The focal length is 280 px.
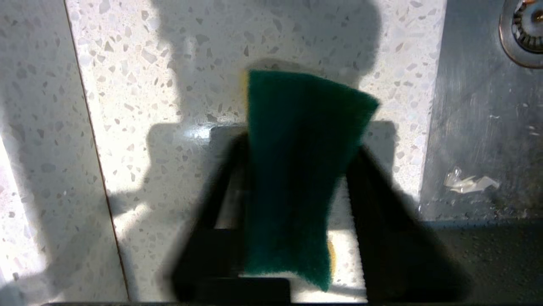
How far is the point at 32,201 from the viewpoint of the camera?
0.10 meters

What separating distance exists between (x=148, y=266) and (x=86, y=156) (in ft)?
0.22

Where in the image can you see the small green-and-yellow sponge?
(296, 178)

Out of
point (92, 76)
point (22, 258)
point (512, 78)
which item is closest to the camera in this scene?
point (22, 258)

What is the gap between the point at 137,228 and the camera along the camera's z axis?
144 millimetres

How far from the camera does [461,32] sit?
1.027 ft

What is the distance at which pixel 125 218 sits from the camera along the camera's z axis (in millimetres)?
142

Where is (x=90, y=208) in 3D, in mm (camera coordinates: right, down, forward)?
(-82, 23, 125)

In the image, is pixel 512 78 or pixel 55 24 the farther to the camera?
pixel 512 78

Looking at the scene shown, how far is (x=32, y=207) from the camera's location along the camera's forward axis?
0.10 metres

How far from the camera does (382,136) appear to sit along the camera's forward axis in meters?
0.13

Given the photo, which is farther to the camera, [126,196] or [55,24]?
[126,196]

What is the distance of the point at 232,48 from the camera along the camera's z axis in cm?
12.1

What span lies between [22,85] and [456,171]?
16.76 inches

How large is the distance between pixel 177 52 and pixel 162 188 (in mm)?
65

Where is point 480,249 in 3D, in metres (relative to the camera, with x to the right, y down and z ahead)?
(0.265, 0.116, 0.346)

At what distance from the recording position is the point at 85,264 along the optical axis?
120 millimetres

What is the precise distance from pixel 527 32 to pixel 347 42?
35.4 centimetres
